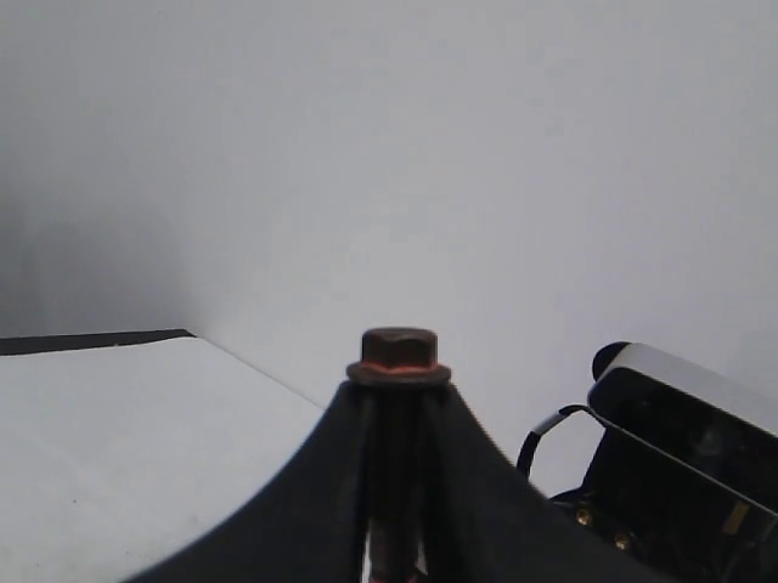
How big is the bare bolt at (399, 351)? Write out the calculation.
True size ≈ 1.4 cm
Edge pixels: (362, 351), (435, 351)
Apparent size = 435 − 362 = 73 px
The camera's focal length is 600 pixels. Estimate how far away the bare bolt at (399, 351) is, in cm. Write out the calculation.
Depth = focal length × true size ÷ apparent size = 600 × 1.4 ÷ 73 = 11.5 cm
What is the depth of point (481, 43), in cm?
68.2
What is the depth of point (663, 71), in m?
0.59
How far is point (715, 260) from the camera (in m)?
0.58
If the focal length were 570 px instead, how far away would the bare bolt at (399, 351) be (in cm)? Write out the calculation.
Depth = focal length × true size ÷ apparent size = 570 × 1.4 ÷ 73 = 10.9 cm
